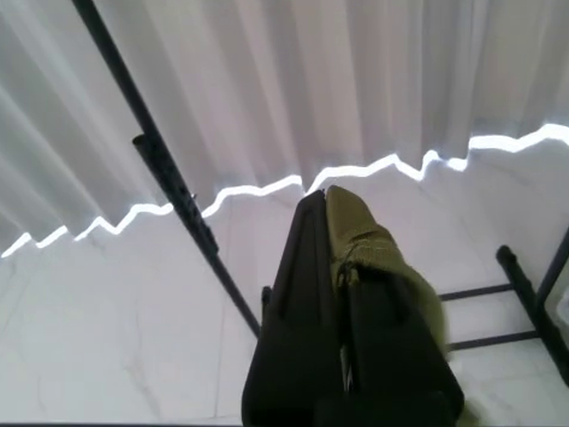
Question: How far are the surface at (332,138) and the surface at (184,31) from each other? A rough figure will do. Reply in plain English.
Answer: That's roughly 0.6 meters.

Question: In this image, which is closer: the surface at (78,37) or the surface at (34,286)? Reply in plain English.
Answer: Pretty sure it's the surface at (78,37).

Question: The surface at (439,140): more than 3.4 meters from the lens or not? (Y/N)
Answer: N

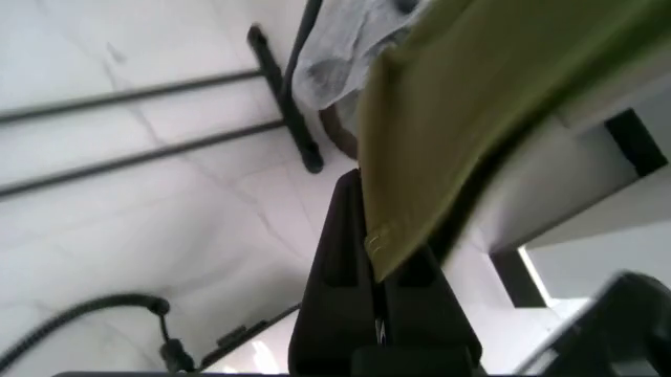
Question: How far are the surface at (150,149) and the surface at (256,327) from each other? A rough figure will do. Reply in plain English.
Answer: That's roughly 0.5 meters.

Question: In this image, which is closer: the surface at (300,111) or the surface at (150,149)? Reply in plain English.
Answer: Pretty sure it's the surface at (150,149).

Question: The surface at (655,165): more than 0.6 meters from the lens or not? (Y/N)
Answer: Y

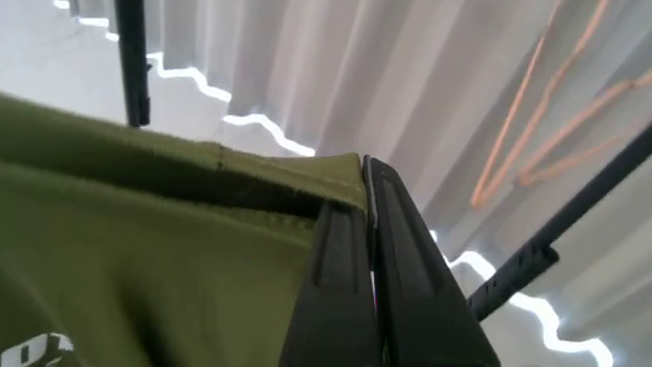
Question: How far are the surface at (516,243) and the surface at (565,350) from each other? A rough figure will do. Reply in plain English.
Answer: That's roughly 0.4 meters.

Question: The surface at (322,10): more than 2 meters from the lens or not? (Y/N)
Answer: N

